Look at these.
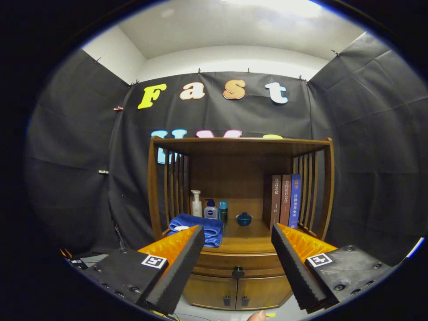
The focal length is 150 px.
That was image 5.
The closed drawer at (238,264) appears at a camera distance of 33.9 centimeters.
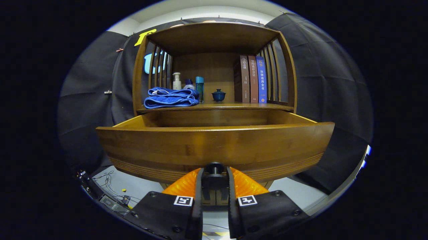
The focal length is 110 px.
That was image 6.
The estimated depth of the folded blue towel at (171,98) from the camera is 31.3 centimeters.
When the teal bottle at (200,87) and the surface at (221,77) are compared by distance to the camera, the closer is the teal bottle at (200,87).
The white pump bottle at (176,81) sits 47.3 centimeters from the camera.
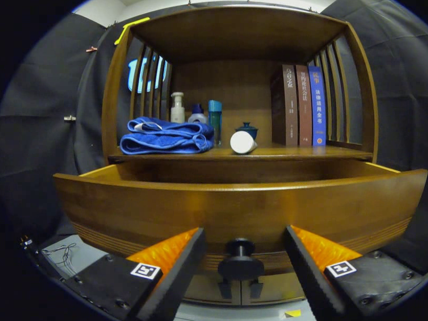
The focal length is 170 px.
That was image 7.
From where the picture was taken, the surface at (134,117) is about 39.5 centimeters away.
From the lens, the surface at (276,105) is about 49.0 centimeters away.
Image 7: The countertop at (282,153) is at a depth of 27.1 centimeters.
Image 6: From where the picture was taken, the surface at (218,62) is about 55.5 centimeters away.
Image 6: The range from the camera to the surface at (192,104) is 32.5 centimeters.
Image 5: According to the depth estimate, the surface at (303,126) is 103.4 centimeters from the camera.
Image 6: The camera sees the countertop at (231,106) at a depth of 29.7 centimeters.
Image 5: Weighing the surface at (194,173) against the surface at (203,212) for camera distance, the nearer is the surface at (203,212).
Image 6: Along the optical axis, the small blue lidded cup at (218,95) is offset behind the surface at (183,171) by 35.0 centimeters.
